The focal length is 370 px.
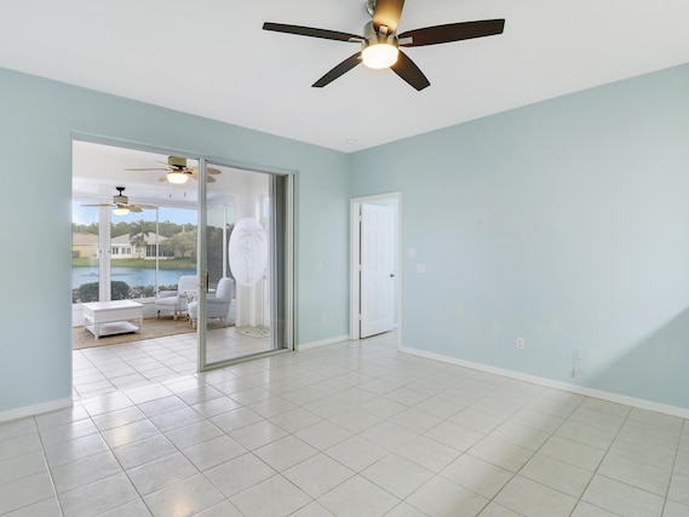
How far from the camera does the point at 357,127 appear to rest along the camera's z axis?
4452 millimetres

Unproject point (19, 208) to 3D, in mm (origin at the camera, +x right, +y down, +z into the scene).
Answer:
(-2657, -406, 2999)

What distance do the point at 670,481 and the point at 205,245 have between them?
4.26 meters

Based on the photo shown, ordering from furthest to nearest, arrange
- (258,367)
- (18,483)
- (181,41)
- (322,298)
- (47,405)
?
1. (322,298)
2. (258,367)
3. (47,405)
4. (181,41)
5. (18,483)

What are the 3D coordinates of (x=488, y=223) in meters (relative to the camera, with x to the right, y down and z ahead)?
(1.60, -0.39, 4.16)

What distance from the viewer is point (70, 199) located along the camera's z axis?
10.5 feet

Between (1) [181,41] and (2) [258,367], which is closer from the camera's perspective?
(1) [181,41]

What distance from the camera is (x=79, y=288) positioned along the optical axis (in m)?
7.12

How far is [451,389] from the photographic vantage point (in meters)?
3.65

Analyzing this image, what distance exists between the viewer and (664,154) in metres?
3.11

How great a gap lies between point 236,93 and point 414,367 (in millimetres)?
3454

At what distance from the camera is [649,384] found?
3.18 meters

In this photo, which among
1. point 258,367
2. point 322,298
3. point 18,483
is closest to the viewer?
point 18,483

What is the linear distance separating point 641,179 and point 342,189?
138 inches

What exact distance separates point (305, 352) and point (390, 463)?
2.66m

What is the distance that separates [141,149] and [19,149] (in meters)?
0.96

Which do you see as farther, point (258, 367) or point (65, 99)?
point (258, 367)

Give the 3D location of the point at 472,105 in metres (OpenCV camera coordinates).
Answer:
(1.31, -1.55, 3.80)

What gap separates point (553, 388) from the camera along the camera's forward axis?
3.67 meters

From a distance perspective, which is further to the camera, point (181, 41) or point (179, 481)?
point (181, 41)

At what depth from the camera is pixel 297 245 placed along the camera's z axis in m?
5.02

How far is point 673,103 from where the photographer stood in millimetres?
3060

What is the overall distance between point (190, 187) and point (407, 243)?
4.69 metres
